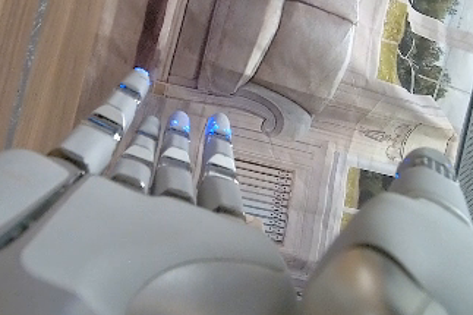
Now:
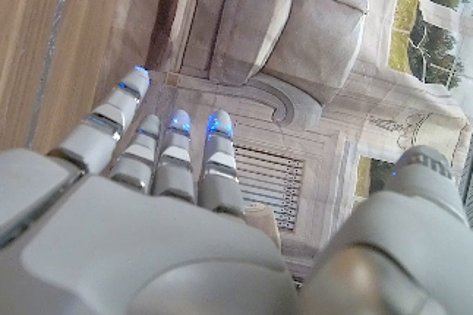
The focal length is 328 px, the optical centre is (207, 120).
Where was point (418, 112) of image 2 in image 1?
[405, 122]
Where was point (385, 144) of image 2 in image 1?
[374, 154]
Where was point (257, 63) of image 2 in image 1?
[246, 73]
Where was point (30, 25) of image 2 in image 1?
[5, 35]
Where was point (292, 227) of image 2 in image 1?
[281, 239]
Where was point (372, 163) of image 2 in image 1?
[361, 173]
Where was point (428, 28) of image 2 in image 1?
[416, 39]
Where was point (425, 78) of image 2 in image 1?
[413, 89]
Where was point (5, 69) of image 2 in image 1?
out of view
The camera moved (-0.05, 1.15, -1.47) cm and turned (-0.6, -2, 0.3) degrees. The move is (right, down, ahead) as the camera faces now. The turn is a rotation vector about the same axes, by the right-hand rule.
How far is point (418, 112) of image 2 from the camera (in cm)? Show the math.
In image 1: (405, 122)
Lens distortion: small
With the camera's turn undone = (405, 122) rotated by (0.6, 2, -0.3) degrees = (421, 117)
Shift in y = 117 - 112 = 5 px, too small to triangulate
Depth: about 67.6 cm
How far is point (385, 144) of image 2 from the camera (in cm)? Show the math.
In image 1: (374, 154)
Lens distortion: small
With the camera's turn undone = (374, 154) rotated by (0.6, 2, -0.3) degrees = (389, 150)
Shift in y = 150 - 144 = 6 px, too small to triangulate
Depth: about 69.9 cm
